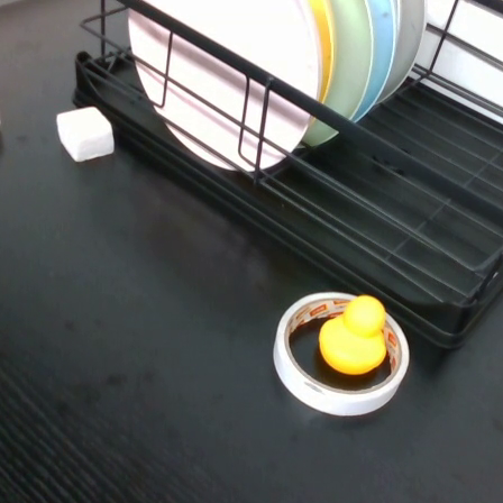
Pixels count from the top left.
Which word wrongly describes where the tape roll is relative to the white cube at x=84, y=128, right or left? left
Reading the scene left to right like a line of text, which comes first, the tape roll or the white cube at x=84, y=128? the white cube
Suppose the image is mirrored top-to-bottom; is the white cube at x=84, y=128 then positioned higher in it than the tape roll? no
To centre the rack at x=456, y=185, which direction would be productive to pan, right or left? right
